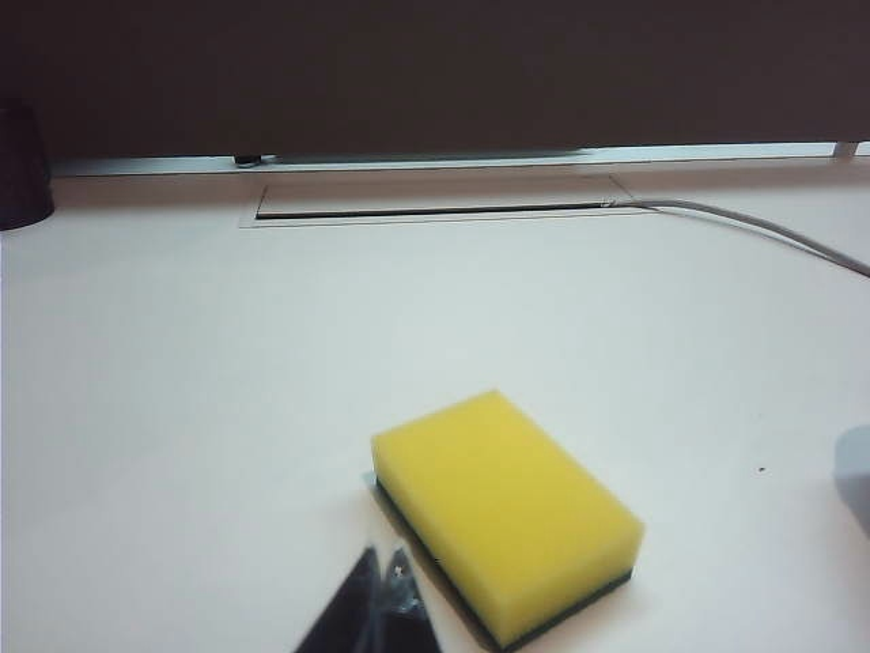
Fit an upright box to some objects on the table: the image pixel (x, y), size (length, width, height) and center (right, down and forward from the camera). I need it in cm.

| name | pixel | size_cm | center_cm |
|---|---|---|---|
| yellow sponge | [526, 536] | [10.1, 7.3, 3.2] | [2.6, 8.0, 26.9] |

